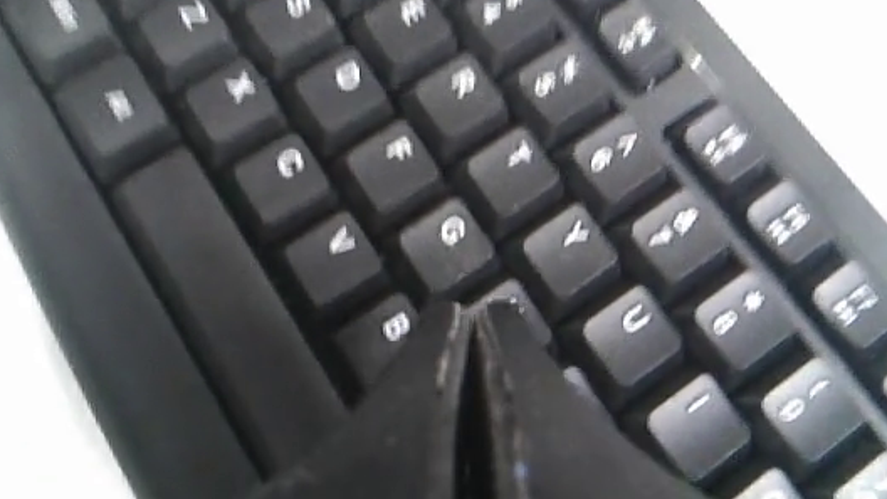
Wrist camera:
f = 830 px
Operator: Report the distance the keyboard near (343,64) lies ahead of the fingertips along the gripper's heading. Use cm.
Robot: Roughly 6.3 centimetres.
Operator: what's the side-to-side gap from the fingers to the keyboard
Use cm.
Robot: 2.4 centimetres left.
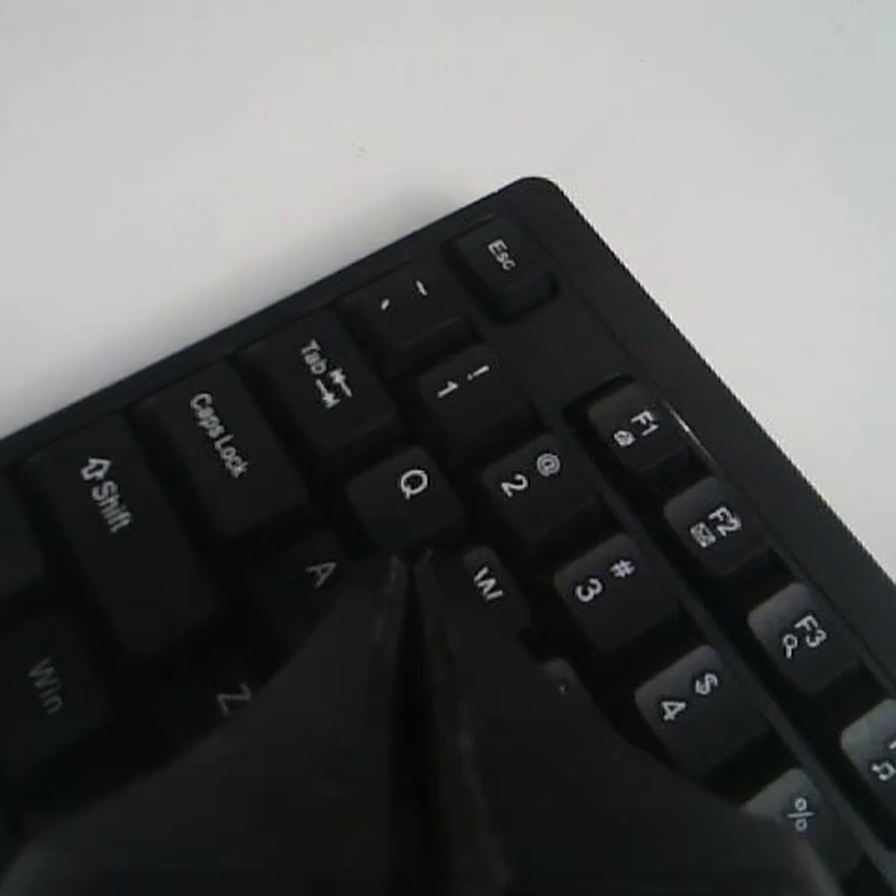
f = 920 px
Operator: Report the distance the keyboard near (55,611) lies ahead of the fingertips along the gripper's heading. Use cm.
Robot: Roughly 1.4 centimetres.
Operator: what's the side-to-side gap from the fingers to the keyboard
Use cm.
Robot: 5.0 centimetres left.
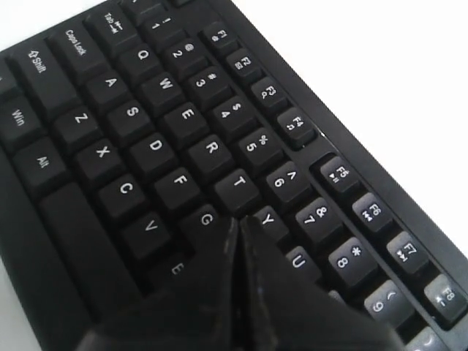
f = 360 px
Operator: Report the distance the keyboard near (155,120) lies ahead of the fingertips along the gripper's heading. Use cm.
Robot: Roughly 5.2 centimetres.
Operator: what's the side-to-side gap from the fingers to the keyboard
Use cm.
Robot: 3.5 centimetres left.
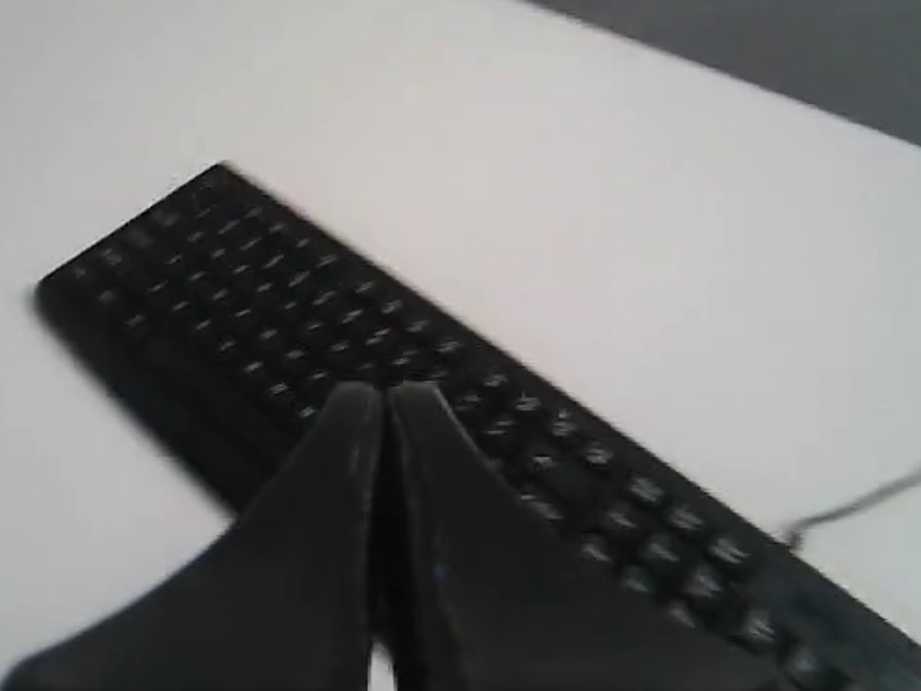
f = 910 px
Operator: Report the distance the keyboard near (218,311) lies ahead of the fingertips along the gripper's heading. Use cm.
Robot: Roughly 32.8 centimetres.
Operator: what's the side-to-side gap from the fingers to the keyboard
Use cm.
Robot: 7.7 centimetres left.
